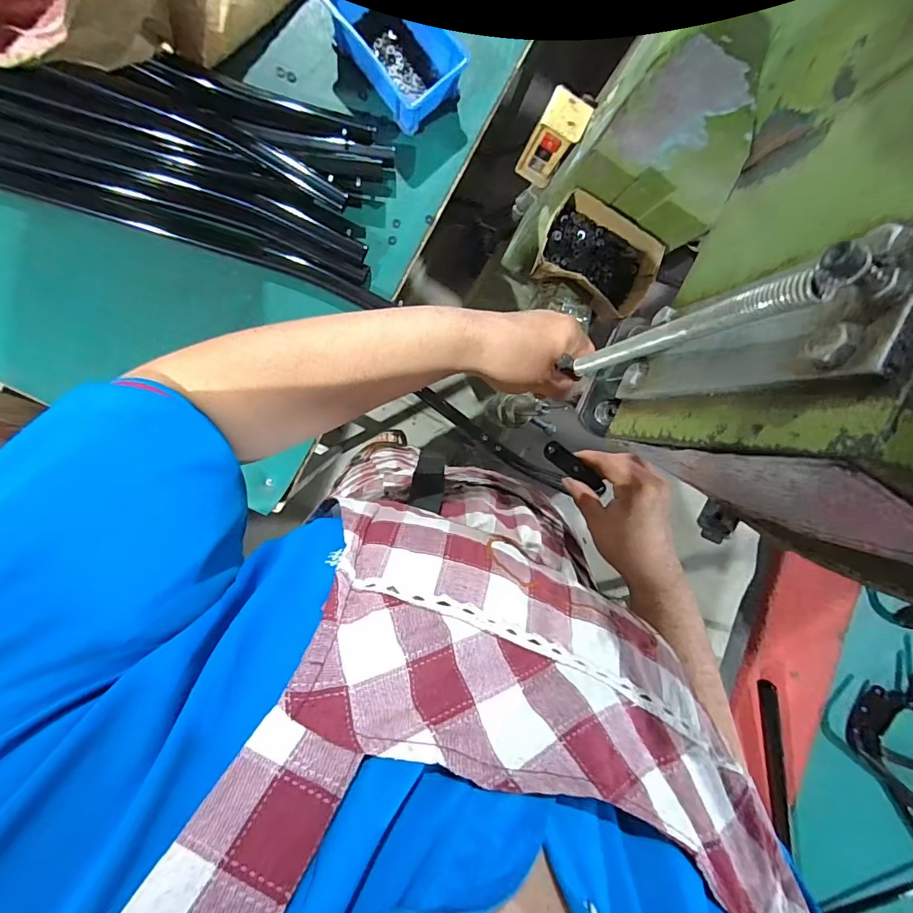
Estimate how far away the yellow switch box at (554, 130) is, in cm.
55.6
